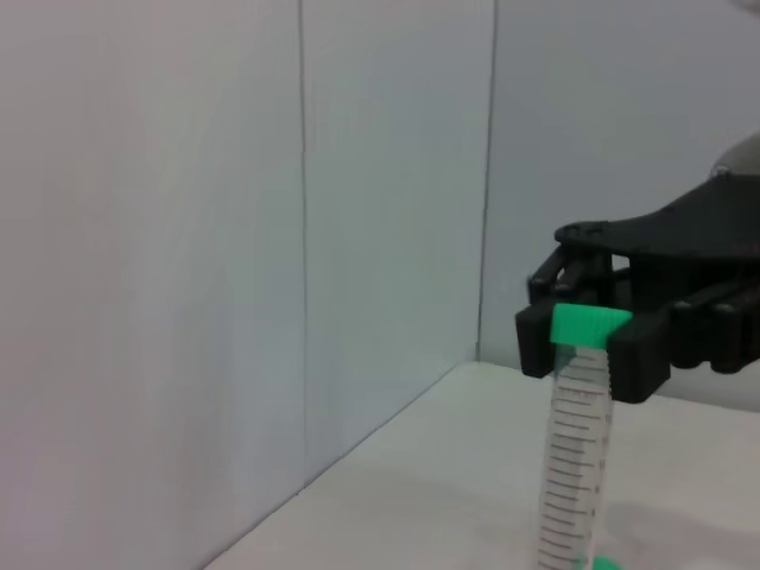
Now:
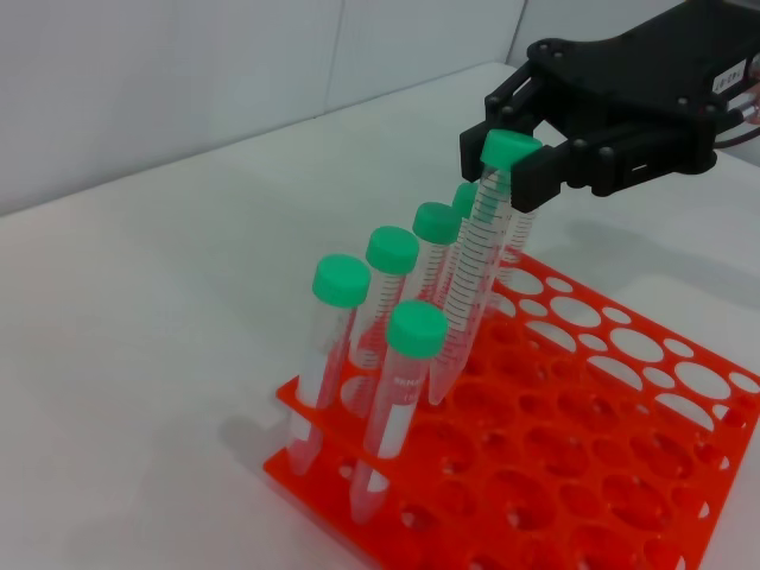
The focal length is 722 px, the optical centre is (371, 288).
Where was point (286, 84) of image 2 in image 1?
[256, 480]
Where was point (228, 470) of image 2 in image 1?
out of view
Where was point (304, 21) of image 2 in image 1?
[264, 410]
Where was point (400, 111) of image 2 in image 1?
[386, 457]
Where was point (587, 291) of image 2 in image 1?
out of view
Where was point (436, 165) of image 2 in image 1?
[445, 526]
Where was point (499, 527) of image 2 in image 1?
out of view
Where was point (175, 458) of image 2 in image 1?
out of view
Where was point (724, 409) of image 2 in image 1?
out of view
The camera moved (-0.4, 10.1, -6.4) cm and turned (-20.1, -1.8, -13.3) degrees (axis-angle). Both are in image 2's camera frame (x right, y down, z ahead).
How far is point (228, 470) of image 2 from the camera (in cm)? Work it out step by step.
Match in image 1: out of view, so can't triangulate
Estimated depth ~ 31.8 cm
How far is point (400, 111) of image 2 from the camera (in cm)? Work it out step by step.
Match in image 1: (386, 457)
Lens distortion: small
Without the rotation = (386, 457) rotated by (20.1, 1.8, 13.3) degrees = (399, 204)
Disparity in y = 204 - 111 = 93 px
Pixels from centre = 204 - 288 = -84 px
Depth = (focal length * move down - pixels from centre * move ahead) / disparity = (722 * 10.1 - (-84) * (-6.4)) / 93 = (7292.2 - 537.6) / 93 = 6754.6 / 93 = 72.6 cm
